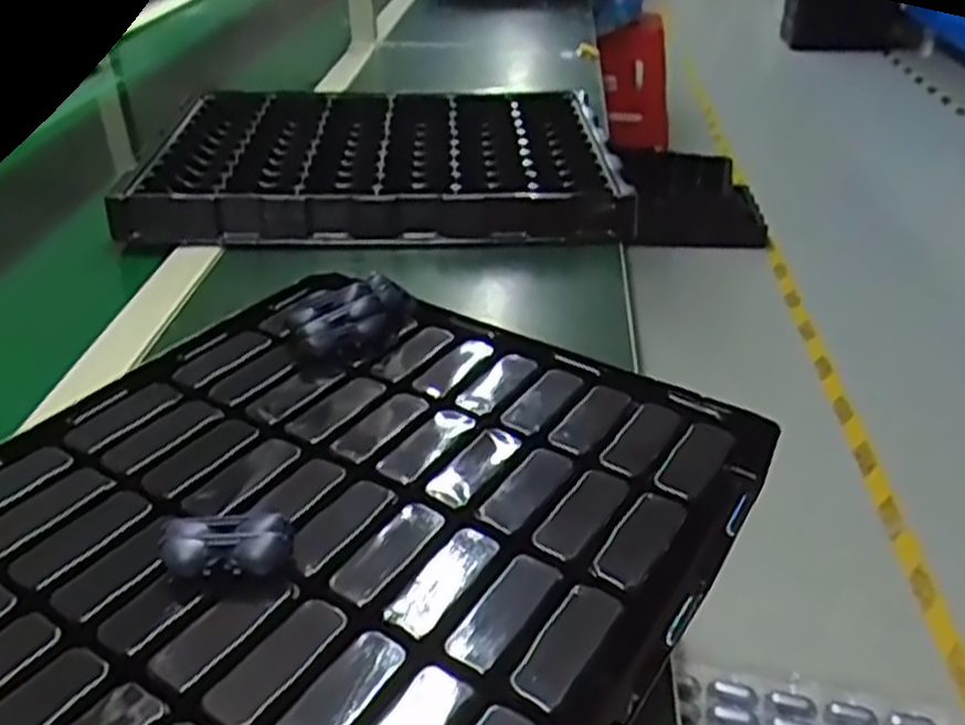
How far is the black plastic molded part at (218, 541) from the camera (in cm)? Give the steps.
Endpoints: (159, 546), (294, 545)
Actual size ≈ 6.0 cm
Size in the image = √((294 − 159)² + (546 − 545)²) = 135 px
Focal length ≈ 860 px
Distance from the camera = focal length × actual size ÷ size in the image = 860 × 6.0 ÷ 135 = 38.2 cm
